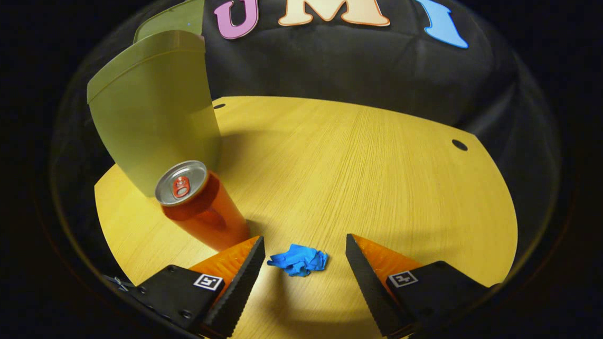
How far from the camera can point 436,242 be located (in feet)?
0.56

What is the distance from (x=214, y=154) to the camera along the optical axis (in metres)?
0.32

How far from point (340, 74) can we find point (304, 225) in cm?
58.1

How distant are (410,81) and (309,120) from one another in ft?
1.34

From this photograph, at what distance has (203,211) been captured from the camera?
125 millimetres

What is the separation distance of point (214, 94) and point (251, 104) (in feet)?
1.23

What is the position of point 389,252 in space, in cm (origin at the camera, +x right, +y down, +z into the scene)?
(6.9, 7.4, 10.5)

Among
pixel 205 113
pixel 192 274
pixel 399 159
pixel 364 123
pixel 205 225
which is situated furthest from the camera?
pixel 364 123

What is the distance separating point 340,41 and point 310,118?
0.35 meters

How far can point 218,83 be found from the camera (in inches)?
28.09

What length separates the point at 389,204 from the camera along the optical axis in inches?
9.35

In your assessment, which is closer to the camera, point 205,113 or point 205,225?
point 205,225

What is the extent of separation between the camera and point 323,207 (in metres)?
0.24

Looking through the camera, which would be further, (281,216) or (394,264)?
(281,216)

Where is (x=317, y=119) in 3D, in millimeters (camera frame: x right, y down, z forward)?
(46, -167, 479)

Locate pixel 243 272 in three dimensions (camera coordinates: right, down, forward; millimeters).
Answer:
(-39, 78, 89)

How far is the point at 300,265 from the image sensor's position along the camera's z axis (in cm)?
16.4

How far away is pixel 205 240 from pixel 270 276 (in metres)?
0.09

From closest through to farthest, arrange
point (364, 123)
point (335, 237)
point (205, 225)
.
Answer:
point (205, 225), point (335, 237), point (364, 123)

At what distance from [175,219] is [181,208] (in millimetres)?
15

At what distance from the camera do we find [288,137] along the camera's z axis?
40.3 cm

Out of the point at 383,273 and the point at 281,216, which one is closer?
the point at 383,273

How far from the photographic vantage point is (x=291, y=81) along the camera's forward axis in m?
0.60
